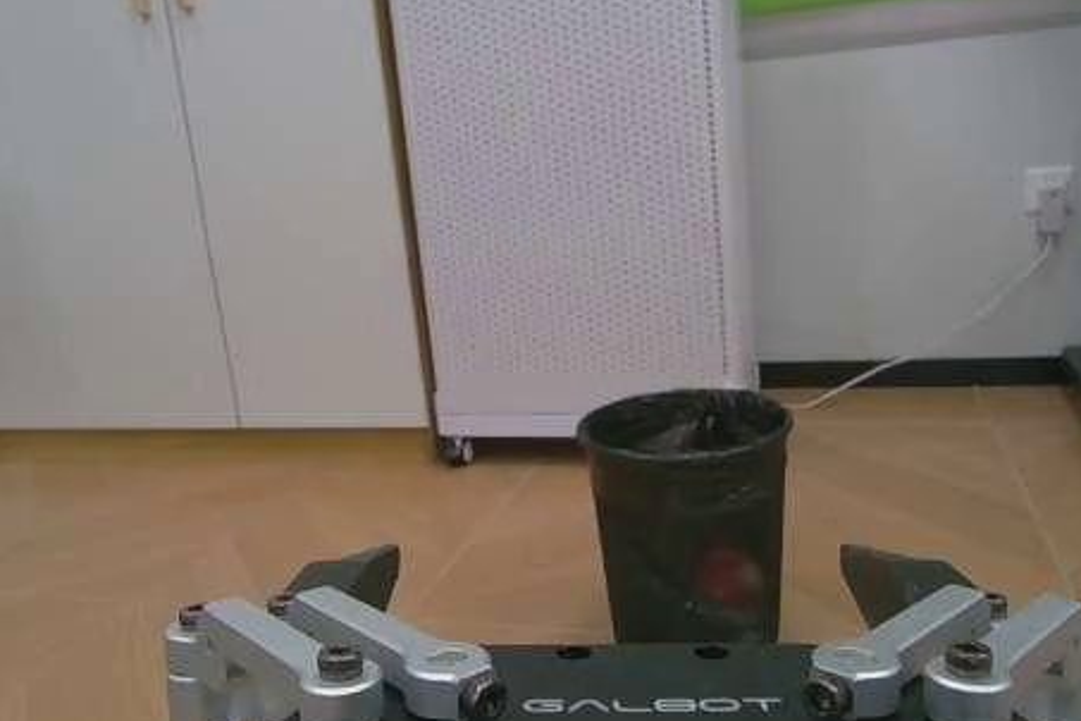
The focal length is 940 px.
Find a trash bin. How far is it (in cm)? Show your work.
Pixel: (690, 464)
Endpoints: (597, 515), (781, 515)
Span in the image = 781 - 597 = 184 px
Physical span ≈ 19.3 cm
Depth = focal length · physical span / span in the image = 940 · 19.3 / 184 = 98.6 cm
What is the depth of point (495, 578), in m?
1.281
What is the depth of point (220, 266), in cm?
175.3
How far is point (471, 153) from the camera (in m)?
1.584
